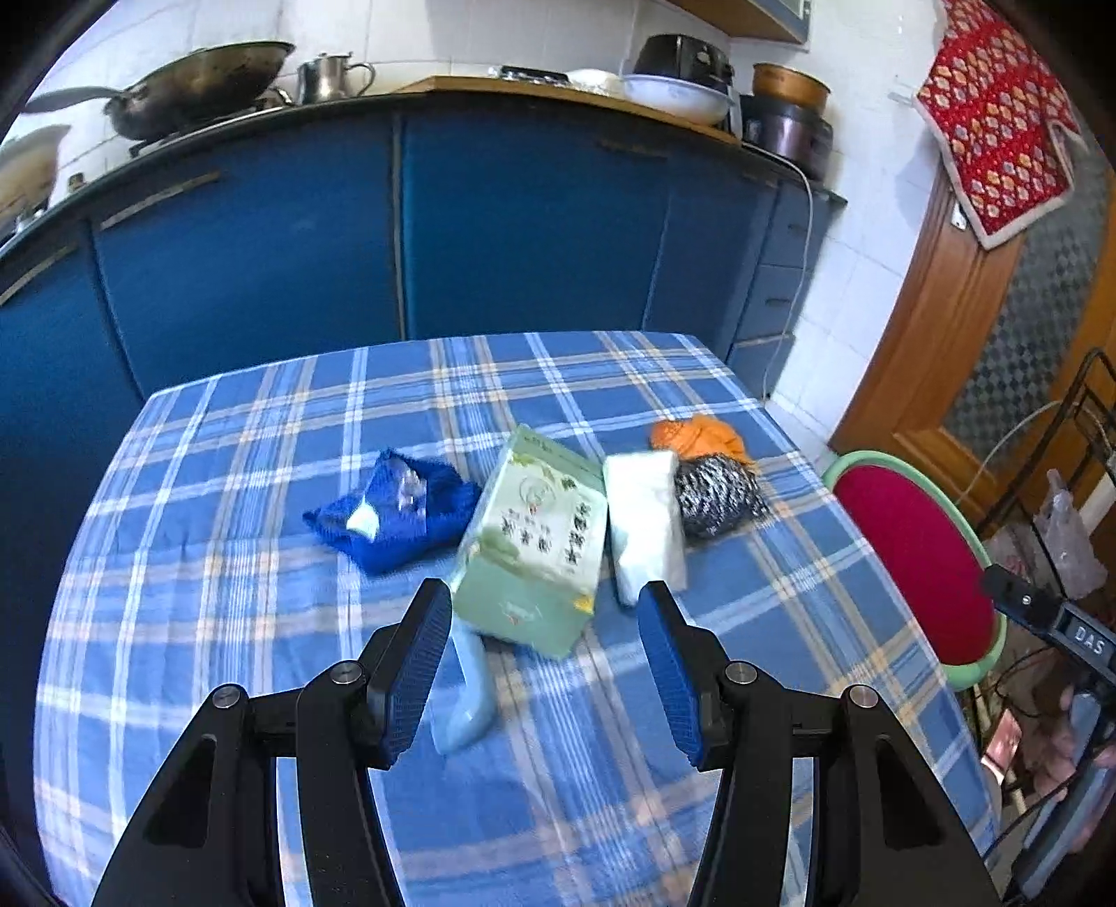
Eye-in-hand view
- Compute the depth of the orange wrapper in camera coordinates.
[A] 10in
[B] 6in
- A
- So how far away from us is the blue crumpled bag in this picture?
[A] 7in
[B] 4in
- A
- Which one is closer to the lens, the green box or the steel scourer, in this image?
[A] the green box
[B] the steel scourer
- A
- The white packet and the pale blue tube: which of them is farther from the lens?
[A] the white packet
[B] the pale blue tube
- A
